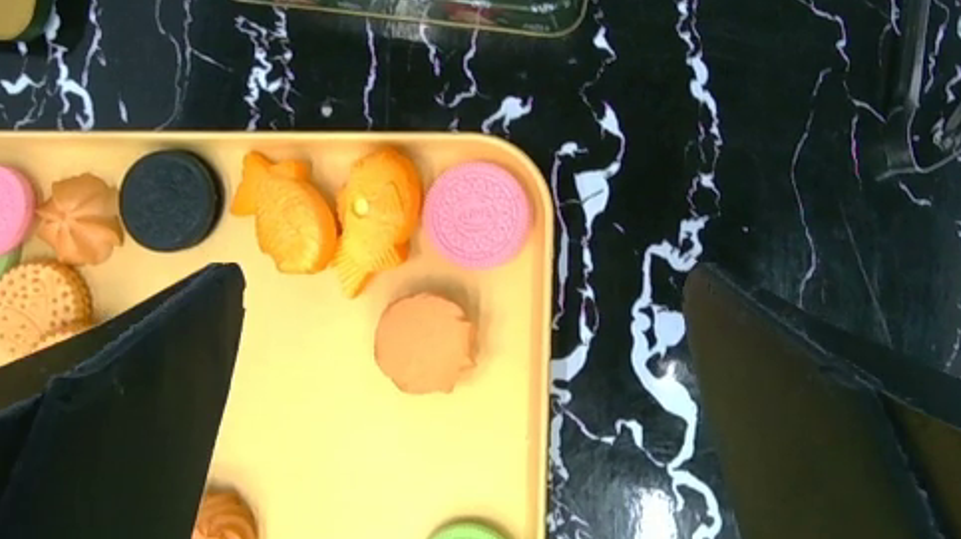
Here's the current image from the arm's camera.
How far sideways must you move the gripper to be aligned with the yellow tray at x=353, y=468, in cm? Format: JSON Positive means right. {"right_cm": -4.7}
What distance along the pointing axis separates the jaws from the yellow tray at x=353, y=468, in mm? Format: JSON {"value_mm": 39}
